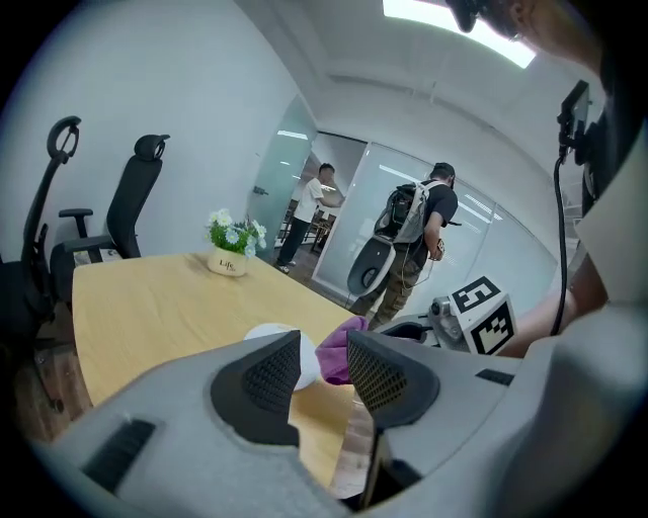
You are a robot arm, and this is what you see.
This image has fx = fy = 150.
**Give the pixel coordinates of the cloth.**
x=339, y=349

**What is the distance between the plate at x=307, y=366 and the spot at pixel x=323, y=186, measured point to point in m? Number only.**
2.24

